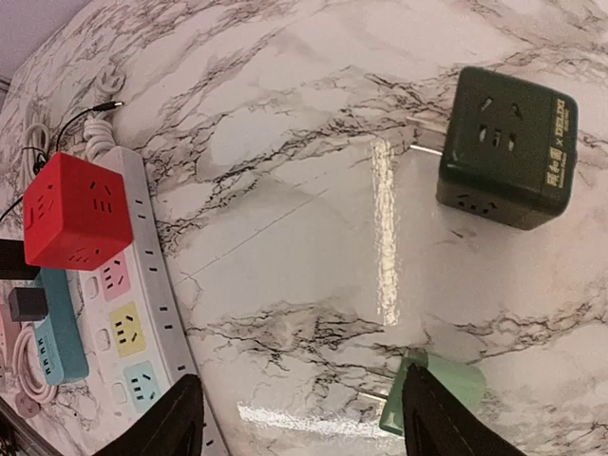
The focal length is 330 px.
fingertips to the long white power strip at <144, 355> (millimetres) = 143
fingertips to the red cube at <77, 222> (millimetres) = 159
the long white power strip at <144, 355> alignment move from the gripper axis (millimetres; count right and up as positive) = [-101, -73]
